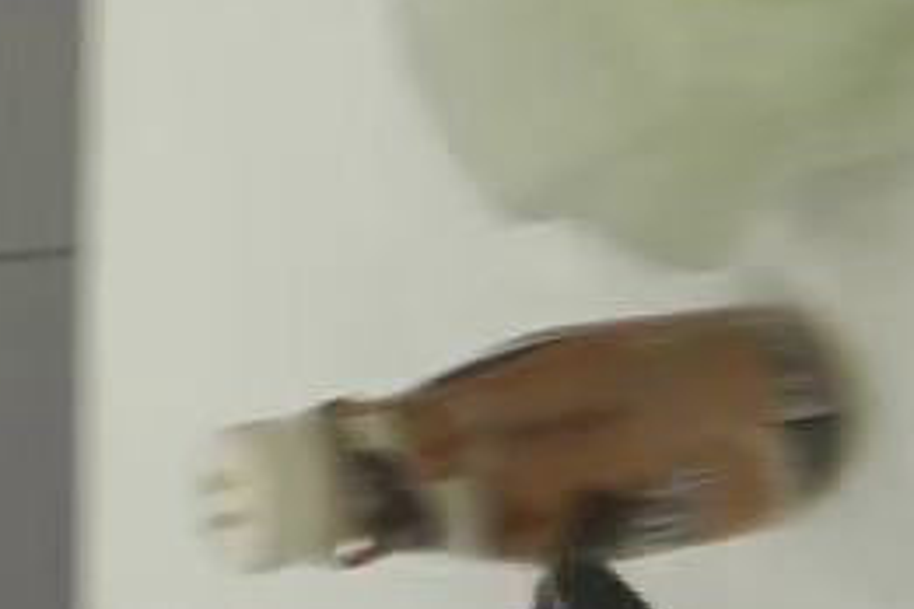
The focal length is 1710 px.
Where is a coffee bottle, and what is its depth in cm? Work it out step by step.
Pixel: (576, 467)
Edge pixels: (203, 499), (851, 406)
Span in pixels = √((851 - 203)² + (499 - 406)²) = 655 px
Physical span ≈ 16.2 cm
Distance = focal length × physical span / span in pixels = 1710 × 16.2 / 655 = 42.3 cm
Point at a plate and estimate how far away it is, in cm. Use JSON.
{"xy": [751, 8], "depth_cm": 43.5}
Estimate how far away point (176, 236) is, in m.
0.674
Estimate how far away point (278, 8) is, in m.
0.610
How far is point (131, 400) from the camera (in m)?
0.709
